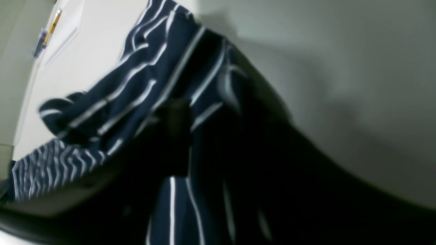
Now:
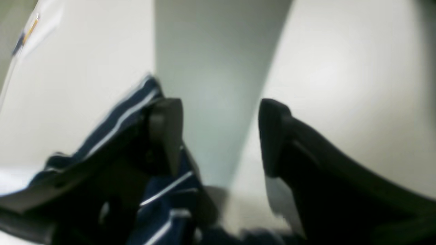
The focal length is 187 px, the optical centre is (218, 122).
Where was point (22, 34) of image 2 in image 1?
[43, 34]
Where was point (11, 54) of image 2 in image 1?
[33, 57]
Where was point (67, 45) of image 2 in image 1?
[83, 56]
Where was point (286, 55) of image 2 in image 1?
out of view
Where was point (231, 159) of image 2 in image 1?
out of view
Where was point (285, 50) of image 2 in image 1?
out of view
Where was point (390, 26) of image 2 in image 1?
out of view
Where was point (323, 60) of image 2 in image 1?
out of view
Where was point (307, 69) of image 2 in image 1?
out of view
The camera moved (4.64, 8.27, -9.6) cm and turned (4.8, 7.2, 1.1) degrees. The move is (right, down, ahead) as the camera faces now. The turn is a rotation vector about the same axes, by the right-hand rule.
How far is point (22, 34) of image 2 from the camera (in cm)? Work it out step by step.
In image 1: (43, 34)
Lens distortion: too large to triangulate
Depth ≈ 62.5 cm
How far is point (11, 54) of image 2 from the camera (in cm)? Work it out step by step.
In image 1: (33, 57)
Lens distortion: too large to triangulate
Depth ≈ 60.8 cm
